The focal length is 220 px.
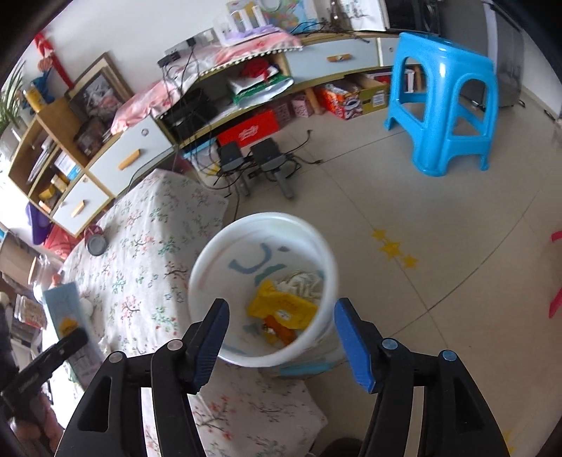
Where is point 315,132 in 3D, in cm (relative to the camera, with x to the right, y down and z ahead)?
(14.5, -49.9, 84.1)

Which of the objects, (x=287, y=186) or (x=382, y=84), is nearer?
(x=287, y=186)

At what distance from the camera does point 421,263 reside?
1.567ft

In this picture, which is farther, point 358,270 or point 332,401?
point 358,270

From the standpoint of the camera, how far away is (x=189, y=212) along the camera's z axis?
1.402 feet

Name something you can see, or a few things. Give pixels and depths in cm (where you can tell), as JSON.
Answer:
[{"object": "orange peel", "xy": [279, 329], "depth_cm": 36.6}, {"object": "carton", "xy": [67, 316]}, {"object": "yellow wrapper", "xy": [281, 305], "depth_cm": 36.4}]

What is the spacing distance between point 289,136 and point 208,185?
41.7cm

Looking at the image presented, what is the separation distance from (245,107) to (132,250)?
2.239 ft

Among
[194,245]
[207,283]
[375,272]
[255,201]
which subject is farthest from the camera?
[255,201]

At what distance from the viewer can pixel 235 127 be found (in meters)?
0.827

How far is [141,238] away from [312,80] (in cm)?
87.0

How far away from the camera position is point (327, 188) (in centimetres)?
67.4

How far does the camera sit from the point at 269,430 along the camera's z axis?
19.4cm

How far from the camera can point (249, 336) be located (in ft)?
1.046

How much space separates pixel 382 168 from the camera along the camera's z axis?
0.653 meters

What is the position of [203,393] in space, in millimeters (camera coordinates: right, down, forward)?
(-82, 152, 178)

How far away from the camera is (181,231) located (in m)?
0.353

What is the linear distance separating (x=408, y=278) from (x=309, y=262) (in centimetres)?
30.7
